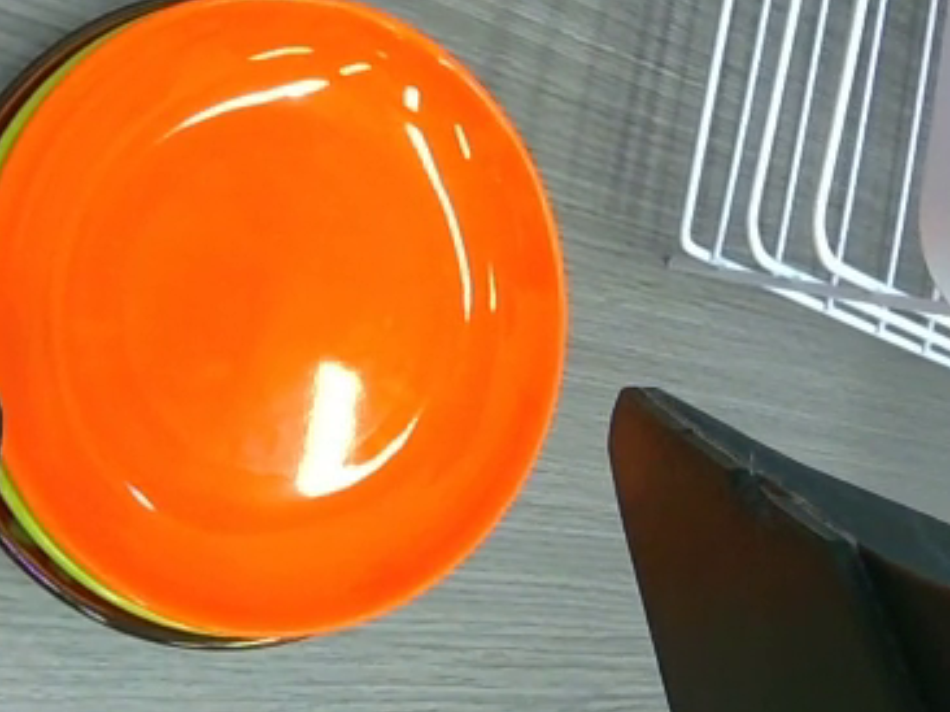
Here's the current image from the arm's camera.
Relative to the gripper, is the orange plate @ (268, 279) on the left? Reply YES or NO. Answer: YES
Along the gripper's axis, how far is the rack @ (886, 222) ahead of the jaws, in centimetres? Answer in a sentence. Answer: The fingertips would come level with the rack @ (886, 222) after a forward move of 18.6 cm.
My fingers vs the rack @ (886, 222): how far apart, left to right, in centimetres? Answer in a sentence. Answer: The left-right offset of the rack @ (886, 222) with respect to the end effector is 21.9 cm to the right.
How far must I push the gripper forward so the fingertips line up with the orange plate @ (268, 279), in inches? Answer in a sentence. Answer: The gripper's remaining advance to be level with the orange plate @ (268, 279) is 3.1 in.
